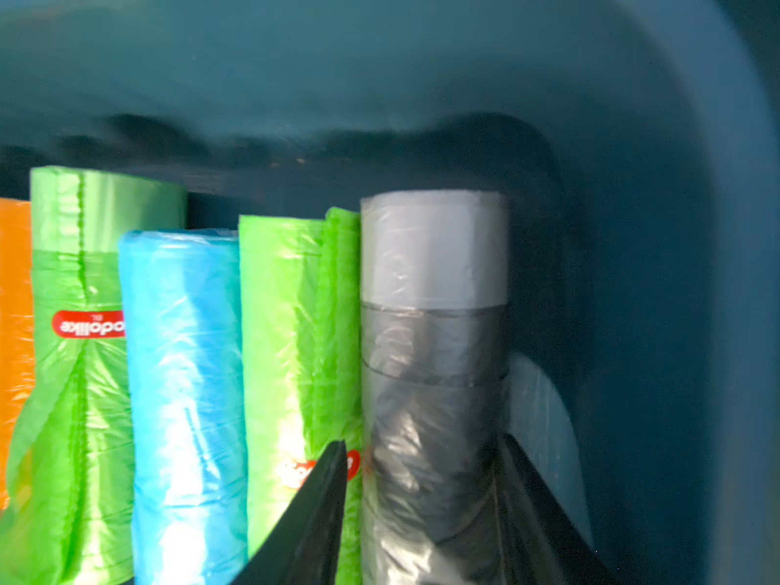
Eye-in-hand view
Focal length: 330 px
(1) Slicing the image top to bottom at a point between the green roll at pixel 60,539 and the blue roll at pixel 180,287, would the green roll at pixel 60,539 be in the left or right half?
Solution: Left
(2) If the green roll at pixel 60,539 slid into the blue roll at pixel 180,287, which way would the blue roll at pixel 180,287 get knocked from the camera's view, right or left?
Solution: Right
